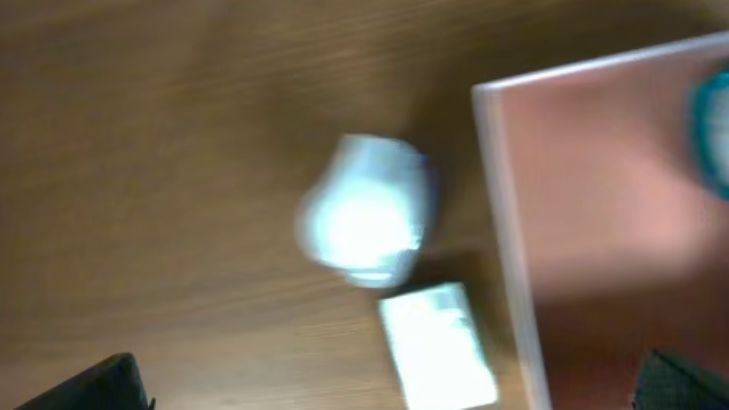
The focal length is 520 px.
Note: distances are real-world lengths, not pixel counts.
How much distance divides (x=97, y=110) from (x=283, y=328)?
23.8 cm

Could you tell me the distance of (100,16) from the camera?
17.10 inches

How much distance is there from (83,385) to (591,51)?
353 millimetres

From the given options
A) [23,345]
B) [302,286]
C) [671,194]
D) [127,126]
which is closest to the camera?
[671,194]

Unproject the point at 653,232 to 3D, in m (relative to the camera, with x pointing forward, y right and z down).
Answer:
(0.337, 0.196, 0.019)

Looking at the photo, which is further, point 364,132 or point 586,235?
point 364,132

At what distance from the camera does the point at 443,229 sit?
374 mm

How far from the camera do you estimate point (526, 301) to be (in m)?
0.361

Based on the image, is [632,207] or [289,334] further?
[289,334]

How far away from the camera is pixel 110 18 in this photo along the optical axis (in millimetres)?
432

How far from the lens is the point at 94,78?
43.9cm

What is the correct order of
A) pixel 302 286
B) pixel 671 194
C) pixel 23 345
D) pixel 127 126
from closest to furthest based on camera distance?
1. pixel 671 194
2. pixel 302 286
3. pixel 127 126
4. pixel 23 345

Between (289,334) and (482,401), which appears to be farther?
(289,334)

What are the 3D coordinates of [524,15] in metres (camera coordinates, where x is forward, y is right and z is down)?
(0.351, 0.112, -0.133)

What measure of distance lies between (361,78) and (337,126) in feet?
0.130

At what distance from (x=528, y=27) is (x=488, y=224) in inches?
5.56

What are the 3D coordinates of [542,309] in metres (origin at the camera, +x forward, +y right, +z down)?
(0.358, 0.126, 0.074)

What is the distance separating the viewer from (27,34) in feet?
1.485

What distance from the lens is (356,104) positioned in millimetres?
385

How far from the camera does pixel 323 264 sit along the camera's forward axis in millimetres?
398

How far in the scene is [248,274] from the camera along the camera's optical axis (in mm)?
414

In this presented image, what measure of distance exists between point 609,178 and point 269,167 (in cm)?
24.9

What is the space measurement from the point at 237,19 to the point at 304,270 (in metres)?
0.202
